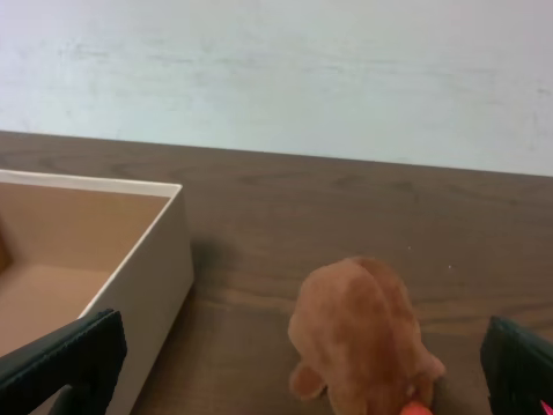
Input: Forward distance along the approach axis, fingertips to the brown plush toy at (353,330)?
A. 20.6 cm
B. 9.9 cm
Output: B. 9.9 cm
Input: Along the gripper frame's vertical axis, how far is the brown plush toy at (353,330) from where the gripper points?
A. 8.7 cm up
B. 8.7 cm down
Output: B. 8.7 cm down
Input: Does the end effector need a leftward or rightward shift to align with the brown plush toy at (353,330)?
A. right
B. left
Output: A. right
